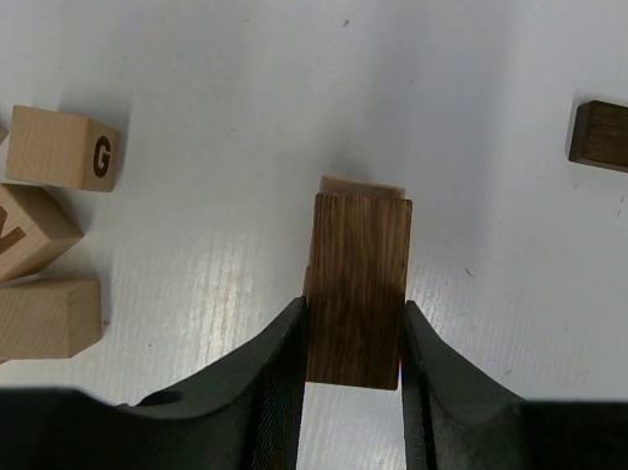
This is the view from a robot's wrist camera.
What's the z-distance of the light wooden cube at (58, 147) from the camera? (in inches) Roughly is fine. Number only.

8

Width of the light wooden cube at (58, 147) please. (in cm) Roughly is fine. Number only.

3

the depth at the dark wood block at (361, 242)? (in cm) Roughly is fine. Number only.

15

